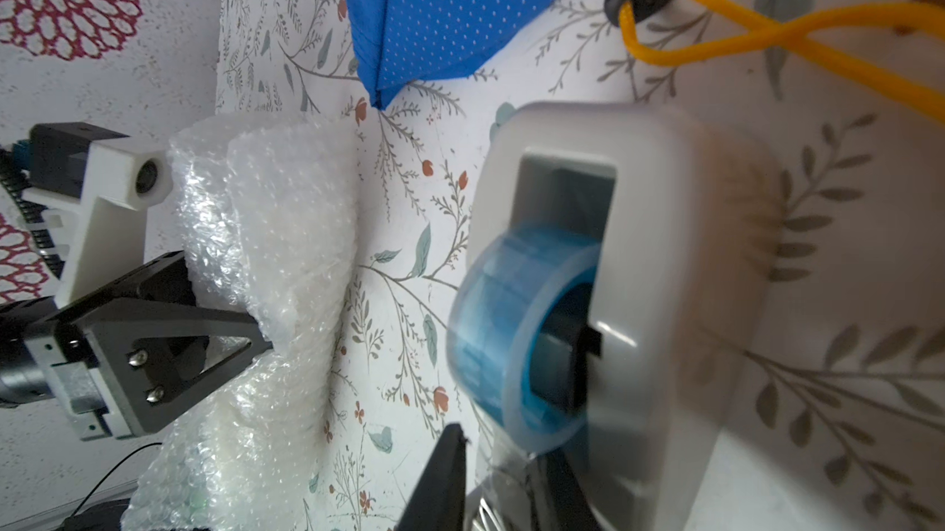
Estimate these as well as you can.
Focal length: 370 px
TCP lateral offset to the bubble wrap near (266, 178) - Left 10.5cm.
TCP lateral offset to the blue roll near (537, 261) - Right 0.7cm.
TCP lateral offset to the white tape dispenser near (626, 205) - Right 2.1cm.
the bubble wrap near (266, 178) distance along gripper axis - 9.6cm.
Image-frame vertical shift to point the jaws at the bubble wrap near (266, 178) - Up.
hand-cam up/down offset from the gripper's centerline to the white tape dispenser - Up 6.4cm.
